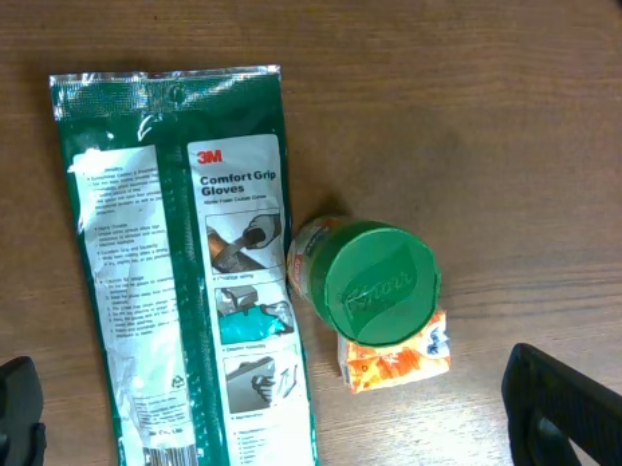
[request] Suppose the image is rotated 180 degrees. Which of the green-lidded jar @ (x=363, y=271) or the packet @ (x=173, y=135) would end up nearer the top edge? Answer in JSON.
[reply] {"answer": "the green-lidded jar"}
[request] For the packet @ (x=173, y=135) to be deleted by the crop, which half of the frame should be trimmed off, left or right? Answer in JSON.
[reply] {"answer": "left"}
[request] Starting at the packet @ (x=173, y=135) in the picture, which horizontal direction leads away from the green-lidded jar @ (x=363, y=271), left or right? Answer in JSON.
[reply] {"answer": "left"}
